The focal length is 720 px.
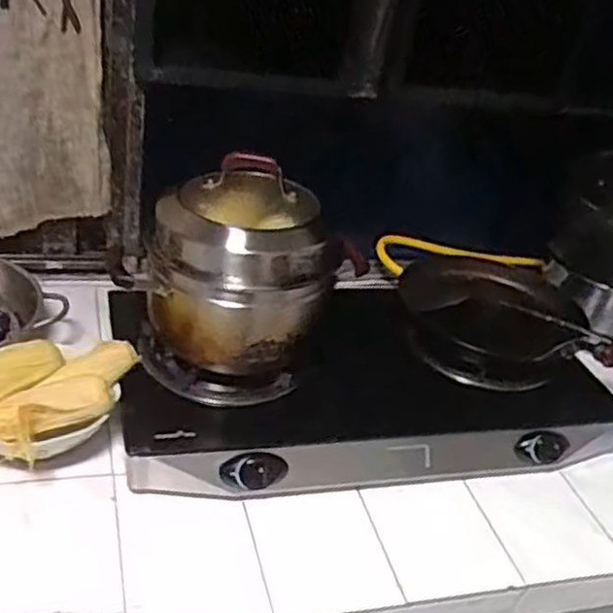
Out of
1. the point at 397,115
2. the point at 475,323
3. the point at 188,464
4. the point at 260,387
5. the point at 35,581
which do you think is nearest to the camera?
the point at 35,581

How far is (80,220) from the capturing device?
1.137 meters

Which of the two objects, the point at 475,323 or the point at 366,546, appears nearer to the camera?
the point at 366,546

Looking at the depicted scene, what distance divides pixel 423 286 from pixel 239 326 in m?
0.352

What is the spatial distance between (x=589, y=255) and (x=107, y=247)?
792 millimetres

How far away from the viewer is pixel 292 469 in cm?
86.2

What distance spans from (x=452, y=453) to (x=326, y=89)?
622 mm

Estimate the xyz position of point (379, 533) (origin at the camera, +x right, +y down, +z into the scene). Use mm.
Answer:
(85, 266, 842)

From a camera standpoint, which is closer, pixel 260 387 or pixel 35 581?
pixel 35 581

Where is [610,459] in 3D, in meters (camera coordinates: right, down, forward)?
(0.427, 0.215, 1.028)

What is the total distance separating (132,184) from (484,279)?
1.869 ft

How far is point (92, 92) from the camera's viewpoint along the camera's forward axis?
40.82 inches

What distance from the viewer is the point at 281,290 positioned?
832 mm

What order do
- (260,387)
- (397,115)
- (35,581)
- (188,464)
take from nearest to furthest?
1. (35,581)
2. (188,464)
3. (260,387)
4. (397,115)

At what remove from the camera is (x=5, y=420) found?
79.8 cm

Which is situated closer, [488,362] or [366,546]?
[366,546]

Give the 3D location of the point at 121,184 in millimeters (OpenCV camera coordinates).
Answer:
(-286, -189, 1117)

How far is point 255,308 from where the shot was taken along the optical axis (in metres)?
0.840

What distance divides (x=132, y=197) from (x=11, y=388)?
409 mm

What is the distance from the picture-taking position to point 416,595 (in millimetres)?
789

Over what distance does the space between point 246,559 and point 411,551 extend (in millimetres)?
191

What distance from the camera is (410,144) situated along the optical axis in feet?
4.518

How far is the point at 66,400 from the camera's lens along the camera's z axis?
812 millimetres
